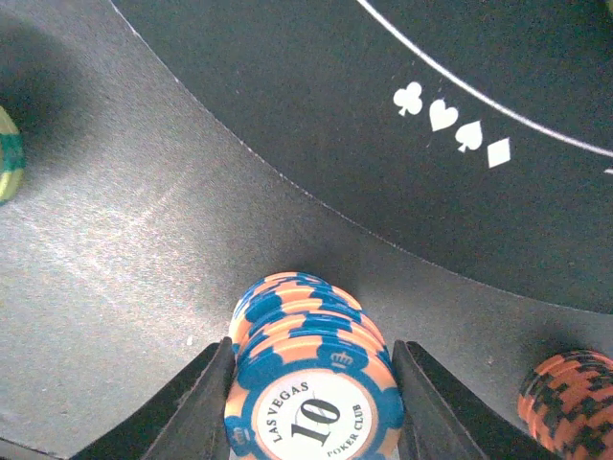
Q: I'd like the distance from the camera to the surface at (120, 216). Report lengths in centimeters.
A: 12 centimeters
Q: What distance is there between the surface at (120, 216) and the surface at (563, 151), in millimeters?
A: 139 millimeters
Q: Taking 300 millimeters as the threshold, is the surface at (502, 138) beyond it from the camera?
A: No
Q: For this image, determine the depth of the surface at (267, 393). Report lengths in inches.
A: 3 inches
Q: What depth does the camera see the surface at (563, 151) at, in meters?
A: 0.11 meters
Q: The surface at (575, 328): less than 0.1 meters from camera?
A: No
